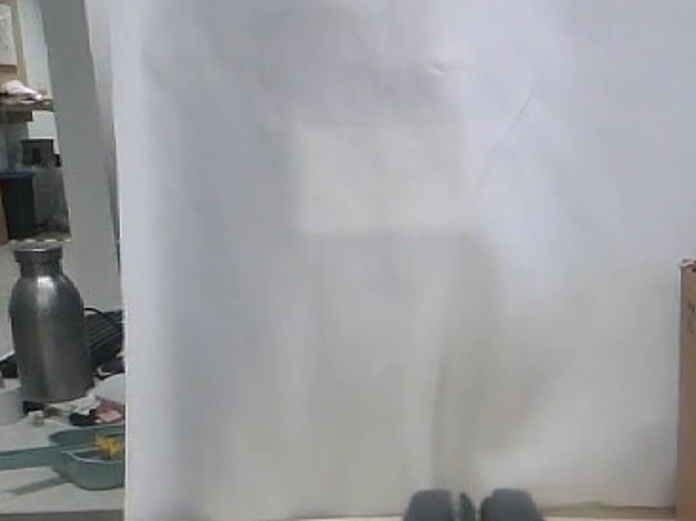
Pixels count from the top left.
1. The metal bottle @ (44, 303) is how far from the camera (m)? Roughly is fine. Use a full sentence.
From the lens, the metal bottle @ (44, 303) is about 0.98 m away.
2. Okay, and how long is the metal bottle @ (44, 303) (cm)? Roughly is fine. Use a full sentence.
Based on the photo, the length of the metal bottle @ (44, 303) is estimated at 17 cm.
